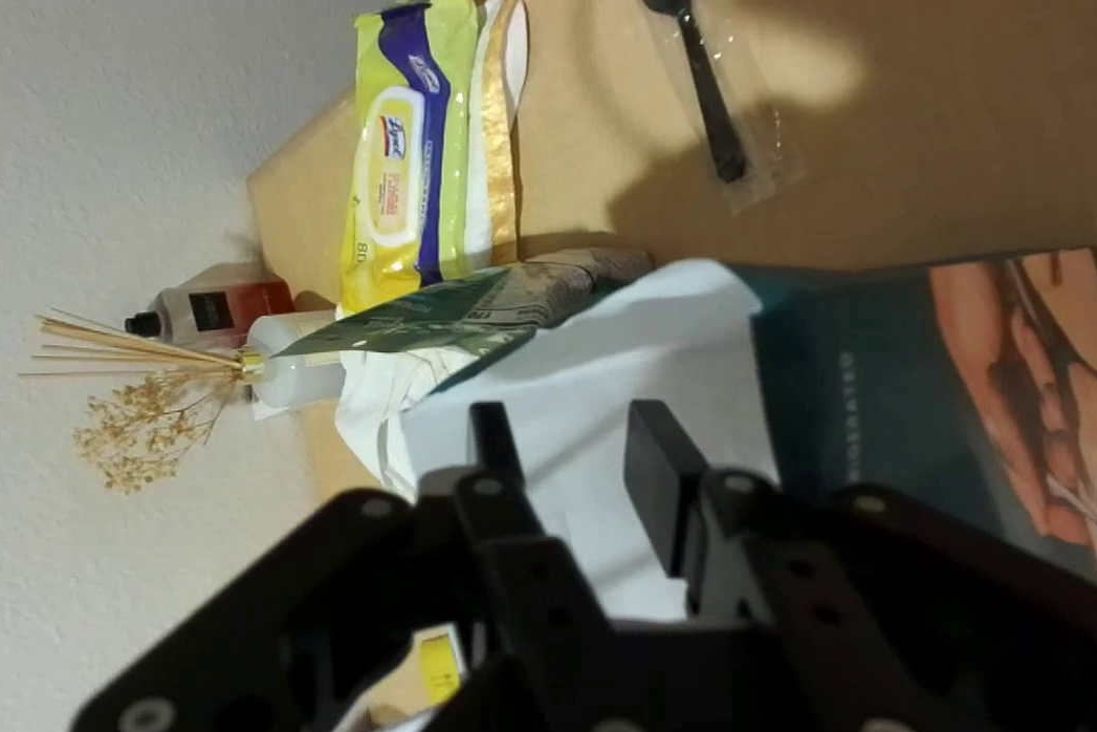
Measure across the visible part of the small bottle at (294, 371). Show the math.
Real size ≈ 7.7 cm
Endpoints: (288, 314), (299, 406)
Size in pixels = √((299 - 288)² + (406 - 314)²) = 93 px
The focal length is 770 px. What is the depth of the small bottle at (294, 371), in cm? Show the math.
Distance = focal length · real size / size in pixels = 770 · 7.7 / 93 = 63.8 cm
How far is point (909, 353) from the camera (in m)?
0.155
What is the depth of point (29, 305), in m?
0.633
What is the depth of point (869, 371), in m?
0.151
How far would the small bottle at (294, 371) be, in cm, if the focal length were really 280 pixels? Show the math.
Distance = focal length · real size / size in pixels = 280 · 7.7 / 93 = 23.2 cm
